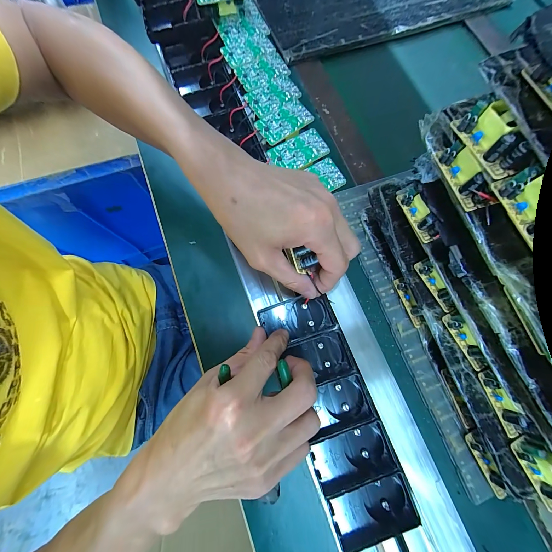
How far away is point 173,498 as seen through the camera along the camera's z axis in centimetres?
17.3

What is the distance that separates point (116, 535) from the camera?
0.178m

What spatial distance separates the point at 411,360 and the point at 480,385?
0.066 meters

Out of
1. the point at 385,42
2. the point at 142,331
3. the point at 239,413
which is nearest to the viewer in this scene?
the point at 239,413

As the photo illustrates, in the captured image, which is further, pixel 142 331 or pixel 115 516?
pixel 142 331

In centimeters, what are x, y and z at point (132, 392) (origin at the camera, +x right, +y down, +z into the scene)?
(-22.0, 17.9, 36.8)

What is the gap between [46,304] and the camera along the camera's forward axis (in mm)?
285

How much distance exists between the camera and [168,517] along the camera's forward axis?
6.88 inches

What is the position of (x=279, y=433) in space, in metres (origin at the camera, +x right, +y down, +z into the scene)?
(0.003, 0.114, 0.175)

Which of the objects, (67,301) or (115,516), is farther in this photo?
(67,301)

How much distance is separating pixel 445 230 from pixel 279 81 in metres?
0.261

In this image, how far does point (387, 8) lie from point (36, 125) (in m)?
0.655

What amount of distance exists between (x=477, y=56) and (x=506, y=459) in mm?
669

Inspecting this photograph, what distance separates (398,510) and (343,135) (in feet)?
1.533

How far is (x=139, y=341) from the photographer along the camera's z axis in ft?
1.223

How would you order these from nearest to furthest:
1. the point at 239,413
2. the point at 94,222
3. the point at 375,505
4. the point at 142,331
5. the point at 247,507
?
1. the point at 239,413
2. the point at 375,505
3. the point at 247,507
4. the point at 142,331
5. the point at 94,222

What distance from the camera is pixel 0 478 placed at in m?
0.215

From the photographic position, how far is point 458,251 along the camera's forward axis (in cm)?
23.4

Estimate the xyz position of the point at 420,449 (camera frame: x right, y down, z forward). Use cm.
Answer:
(13.4, 16.0, 22.2)

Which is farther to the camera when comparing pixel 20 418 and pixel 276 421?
pixel 20 418

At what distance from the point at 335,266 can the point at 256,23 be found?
35.6cm

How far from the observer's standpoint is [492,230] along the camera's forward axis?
210 millimetres

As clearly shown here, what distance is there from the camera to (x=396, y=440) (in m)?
0.225
